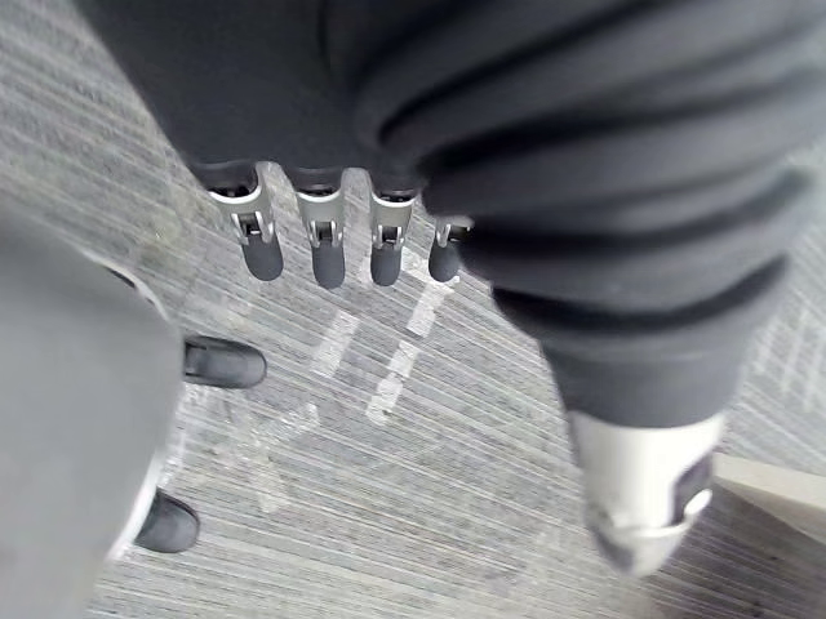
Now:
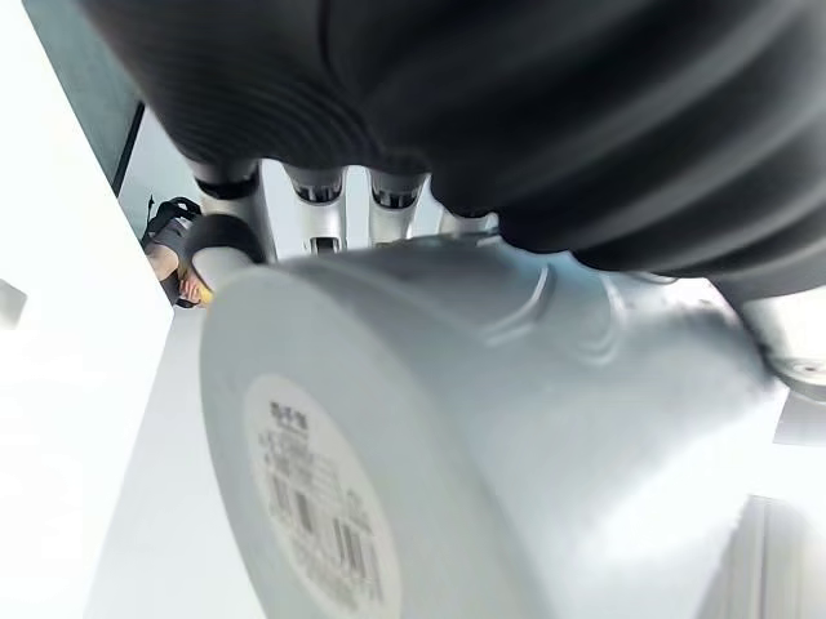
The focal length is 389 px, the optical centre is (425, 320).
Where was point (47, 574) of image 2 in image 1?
out of view
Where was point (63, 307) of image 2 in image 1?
out of view
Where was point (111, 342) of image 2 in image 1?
out of view
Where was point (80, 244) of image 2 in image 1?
out of view
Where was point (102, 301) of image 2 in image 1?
out of view
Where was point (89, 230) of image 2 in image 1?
out of view
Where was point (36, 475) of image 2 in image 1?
out of view
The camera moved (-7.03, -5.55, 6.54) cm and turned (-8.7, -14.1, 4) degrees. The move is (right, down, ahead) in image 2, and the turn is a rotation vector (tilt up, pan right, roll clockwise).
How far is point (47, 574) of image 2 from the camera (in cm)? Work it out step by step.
Match in image 1: out of view, so can't triangulate
Estimated depth ≈ 55.9 cm
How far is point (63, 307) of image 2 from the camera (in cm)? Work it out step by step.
Match in image 1: out of view, so can't triangulate
Estimated depth ≈ 44.2 cm
